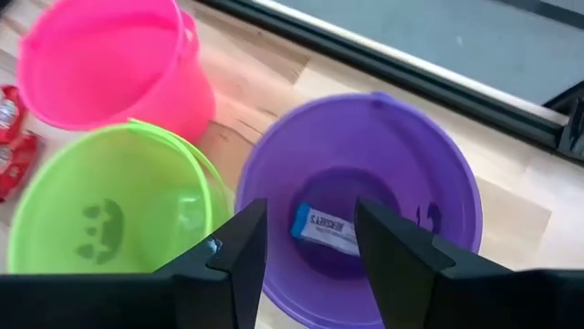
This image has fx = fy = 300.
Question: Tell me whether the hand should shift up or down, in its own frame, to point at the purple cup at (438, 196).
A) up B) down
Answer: B) down

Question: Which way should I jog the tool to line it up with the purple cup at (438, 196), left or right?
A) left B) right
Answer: B) right

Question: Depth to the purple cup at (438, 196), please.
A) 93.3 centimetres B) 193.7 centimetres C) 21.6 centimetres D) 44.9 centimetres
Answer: C) 21.6 centimetres

